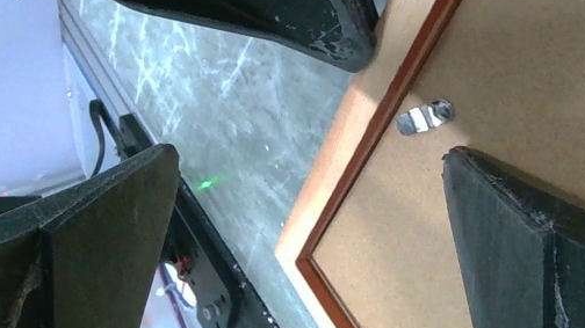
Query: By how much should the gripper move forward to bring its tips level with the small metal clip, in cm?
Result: 1.4 cm.
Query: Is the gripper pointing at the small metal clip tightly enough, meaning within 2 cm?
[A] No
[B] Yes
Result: [A] No
